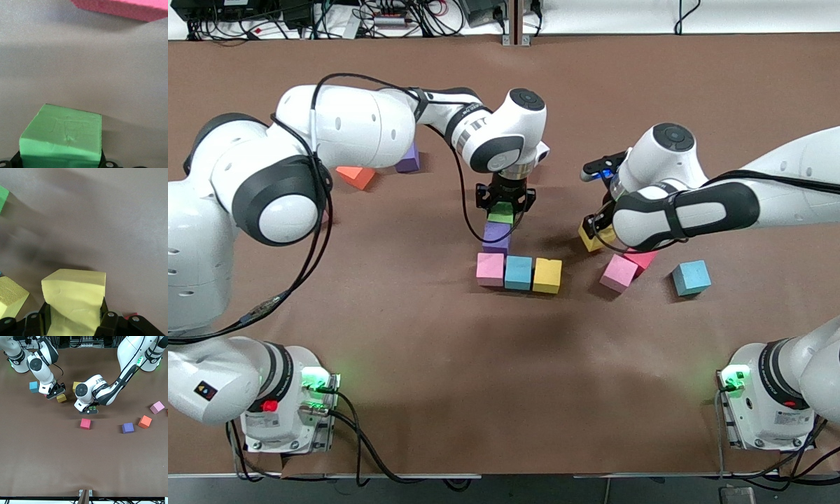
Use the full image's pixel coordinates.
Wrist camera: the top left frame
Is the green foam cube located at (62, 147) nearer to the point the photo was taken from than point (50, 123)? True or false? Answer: true
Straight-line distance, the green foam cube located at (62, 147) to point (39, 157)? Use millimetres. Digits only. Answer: 20
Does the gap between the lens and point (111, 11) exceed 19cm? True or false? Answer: false
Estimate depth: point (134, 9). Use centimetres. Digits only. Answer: 9.3
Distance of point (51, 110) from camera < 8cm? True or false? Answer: false
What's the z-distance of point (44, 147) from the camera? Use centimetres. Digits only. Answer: 11.2
